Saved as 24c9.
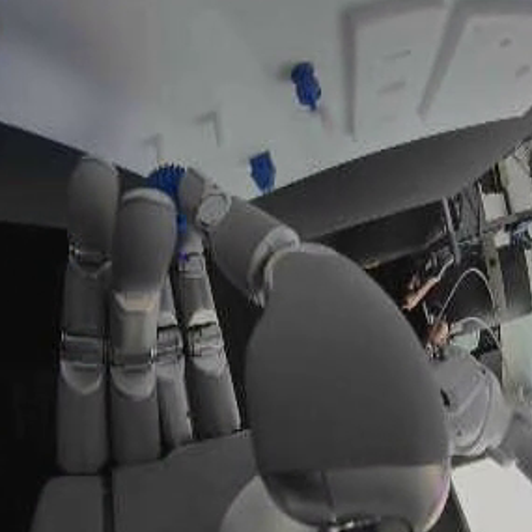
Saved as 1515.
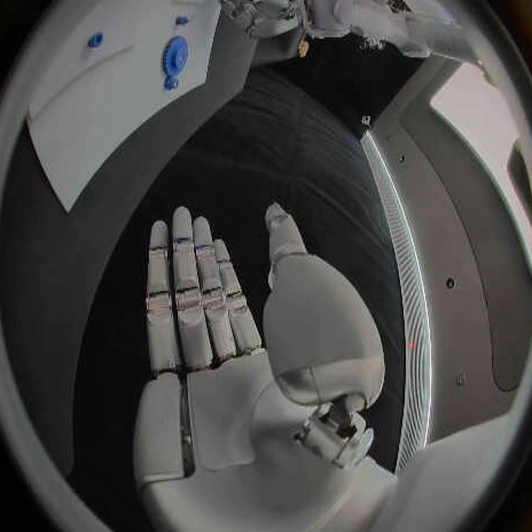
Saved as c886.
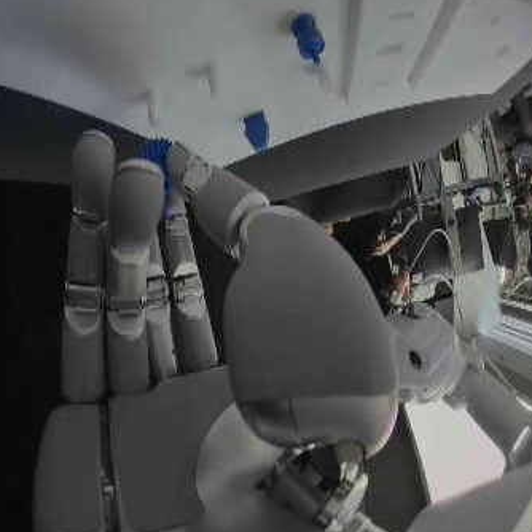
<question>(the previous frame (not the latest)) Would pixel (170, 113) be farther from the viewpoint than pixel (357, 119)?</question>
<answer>No</answer>
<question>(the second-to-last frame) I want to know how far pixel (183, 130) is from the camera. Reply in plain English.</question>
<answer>I'd say 0.300 metres.</answer>
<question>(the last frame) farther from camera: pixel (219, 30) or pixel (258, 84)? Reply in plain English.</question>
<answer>It would be pixel (258, 84).</answer>
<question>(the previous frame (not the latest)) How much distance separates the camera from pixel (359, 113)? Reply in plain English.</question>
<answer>It's roughly 2.060 metres from the lens.</answer>
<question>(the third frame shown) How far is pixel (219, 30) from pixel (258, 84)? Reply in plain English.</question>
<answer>Around 0.054 metres, point to point.</answer>
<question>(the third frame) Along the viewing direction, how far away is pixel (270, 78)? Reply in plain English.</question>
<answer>The depth is 0.123 metres.</answer>
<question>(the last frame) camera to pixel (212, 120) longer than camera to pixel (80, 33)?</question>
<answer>Yes</answer>
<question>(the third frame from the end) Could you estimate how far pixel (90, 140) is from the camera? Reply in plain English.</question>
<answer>About 0.120 metres from the camera.</answer>
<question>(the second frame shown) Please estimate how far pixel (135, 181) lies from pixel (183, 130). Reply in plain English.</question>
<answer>approx 0.176 metres</answer>
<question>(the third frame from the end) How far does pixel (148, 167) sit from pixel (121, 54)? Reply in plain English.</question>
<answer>Somewhere around 0.091 metres.</answer>
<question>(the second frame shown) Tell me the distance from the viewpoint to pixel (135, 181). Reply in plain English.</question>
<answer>Approximately 0.215 metres.</answer>
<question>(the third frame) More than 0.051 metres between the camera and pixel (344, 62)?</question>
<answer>Yes</answer>
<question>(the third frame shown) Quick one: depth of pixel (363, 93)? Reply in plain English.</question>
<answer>Depth: 0.151 metres.</answer>
